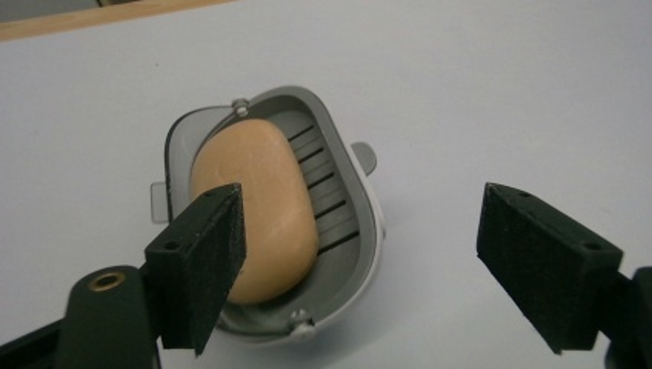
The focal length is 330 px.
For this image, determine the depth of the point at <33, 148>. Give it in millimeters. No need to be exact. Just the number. 225
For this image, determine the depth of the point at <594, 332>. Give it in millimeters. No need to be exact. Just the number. 68
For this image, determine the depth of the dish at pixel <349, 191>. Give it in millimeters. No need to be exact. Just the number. 160
